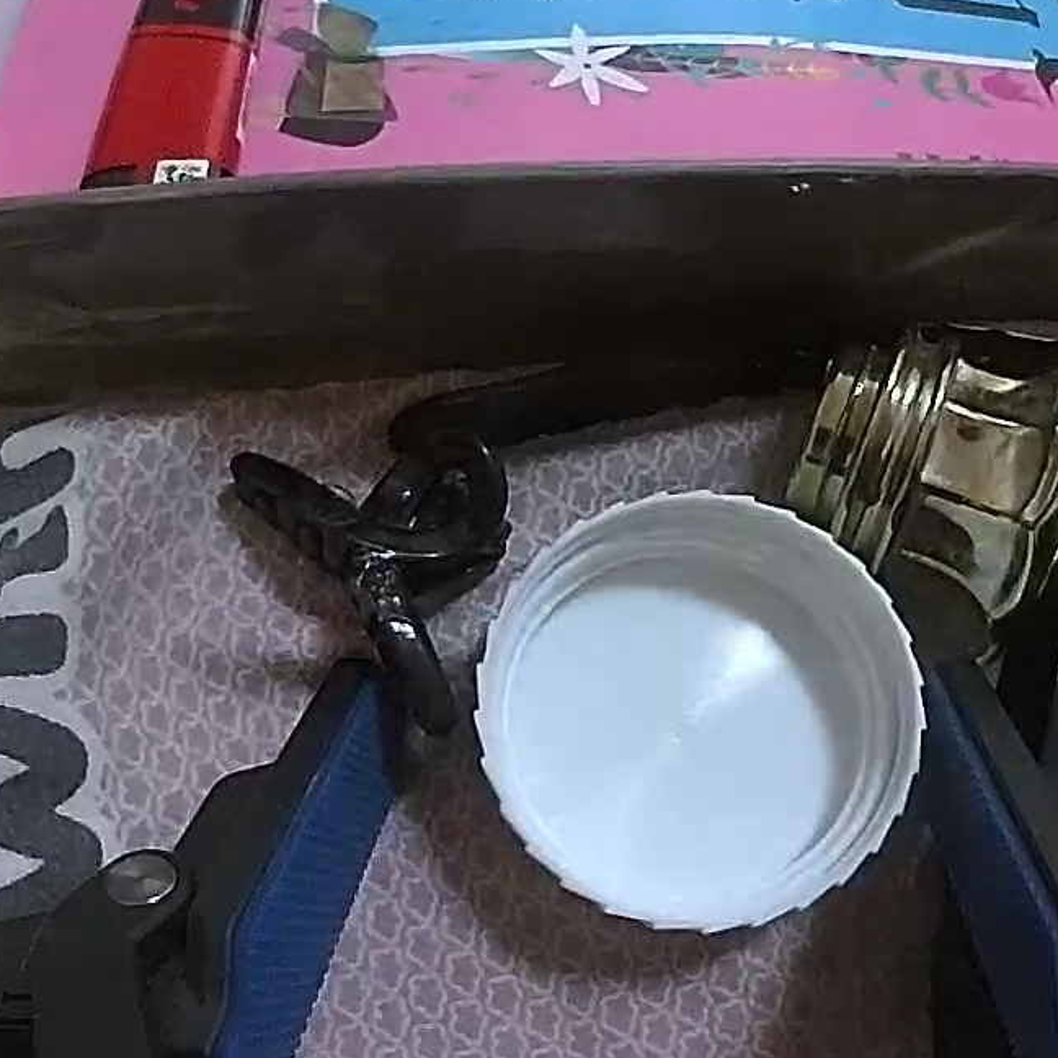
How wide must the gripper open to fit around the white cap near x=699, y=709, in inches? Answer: 1.9 inches.
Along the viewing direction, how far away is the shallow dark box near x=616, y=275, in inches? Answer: 5.0 inches.
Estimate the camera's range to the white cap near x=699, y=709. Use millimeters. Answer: 111 millimeters.
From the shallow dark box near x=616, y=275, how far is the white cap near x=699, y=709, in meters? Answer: 0.054 meters.
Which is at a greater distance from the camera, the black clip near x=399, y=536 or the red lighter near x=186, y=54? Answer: The red lighter.
